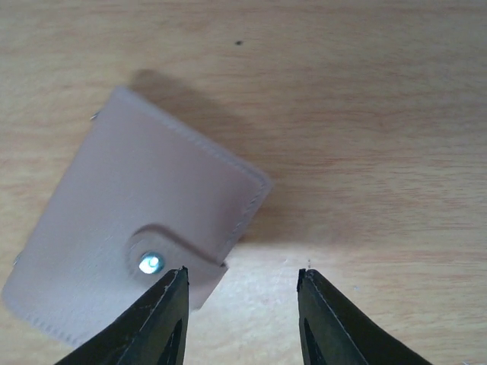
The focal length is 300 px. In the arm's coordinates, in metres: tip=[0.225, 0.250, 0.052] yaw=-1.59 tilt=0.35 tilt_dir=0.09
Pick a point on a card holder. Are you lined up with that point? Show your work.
Card holder: at (144, 220)
Going straight down, the gripper lands at: (247, 242)
Gap right in the image ≈ -0.040 m
Gap up in the image ≈ 0.015 m
Image right, in the arm's axes = (cos(yaw), sin(yaw)) = (cos(-1.59), sin(-1.59)) = (-0.019, -1.000)
Image up, in the arm's axes = (-sin(yaw), cos(yaw)) = (1.000, -0.019)
Move = gap right × image right + gap up × image up = -0.040 × (-0.019, -1.000) + 0.015 × (1.000, -0.019) = (0.016, 0.040) m
Goal = tip + move = (0.225, 0.250) + (0.016, 0.040) = (0.241, 0.290) m
Length of the move = √(0.016² + 0.040²) = 0.043 m
Lined up (within 0.02 m)? 0.043 ≥ 0.02, so no
